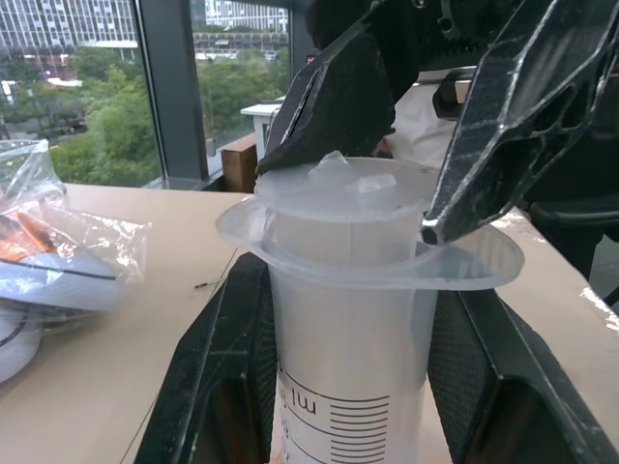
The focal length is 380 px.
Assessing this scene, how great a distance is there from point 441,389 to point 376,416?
15 millimetres

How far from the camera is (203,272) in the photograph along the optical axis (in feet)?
1.341

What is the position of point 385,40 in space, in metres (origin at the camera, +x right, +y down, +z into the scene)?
(0.020, -0.052, 0.104)

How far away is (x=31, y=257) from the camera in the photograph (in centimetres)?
29.9

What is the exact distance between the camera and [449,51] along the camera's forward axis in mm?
104

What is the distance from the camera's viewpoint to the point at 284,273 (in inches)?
2.94

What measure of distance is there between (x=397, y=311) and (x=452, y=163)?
0.029 meters

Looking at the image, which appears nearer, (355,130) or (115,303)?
(355,130)

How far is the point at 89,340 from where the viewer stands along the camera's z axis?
314 millimetres

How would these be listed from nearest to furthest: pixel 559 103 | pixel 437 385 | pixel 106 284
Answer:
pixel 559 103 < pixel 437 385 < pixel 106 284

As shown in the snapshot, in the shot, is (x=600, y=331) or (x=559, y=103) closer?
(x=559, y=103)

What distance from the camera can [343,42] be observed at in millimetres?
99

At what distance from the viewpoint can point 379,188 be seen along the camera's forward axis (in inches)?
2.89

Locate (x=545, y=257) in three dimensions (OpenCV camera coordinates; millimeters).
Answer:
(279, 30, 458)

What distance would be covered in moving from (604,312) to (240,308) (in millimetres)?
416

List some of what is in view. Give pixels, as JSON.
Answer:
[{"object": "clear barrel", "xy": [347, 329]}]

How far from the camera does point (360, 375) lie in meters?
0.078

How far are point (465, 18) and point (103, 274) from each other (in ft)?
1.028
